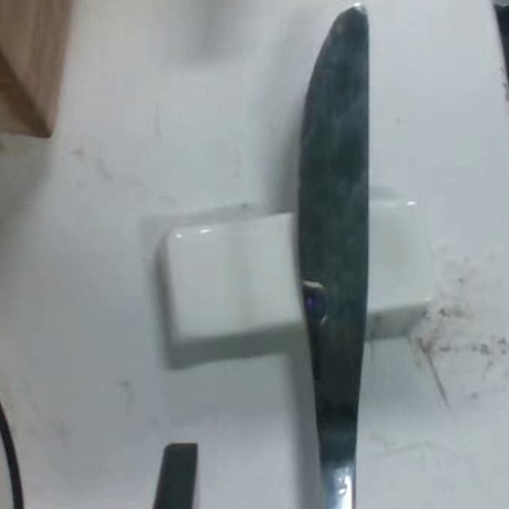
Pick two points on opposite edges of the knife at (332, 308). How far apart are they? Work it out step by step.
Actual size ~ 1.6 cm
Opposite edges: (304, 308), (366, 309)
Size in the image = sqrt((366 - 304)**2 + (309 - 308)**2) = 62 px
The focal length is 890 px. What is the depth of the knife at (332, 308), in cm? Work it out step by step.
Depth = focal length * actual size / size in the image = 890 * 1.6 / 62 = 23.0 cm
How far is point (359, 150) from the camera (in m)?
0.227
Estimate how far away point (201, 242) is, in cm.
23.0
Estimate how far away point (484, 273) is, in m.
0.244
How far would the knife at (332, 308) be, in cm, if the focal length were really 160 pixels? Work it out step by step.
Depth = focal length * actual size / size in the image = 160 * 1.6 / 62 = 4.1 cm
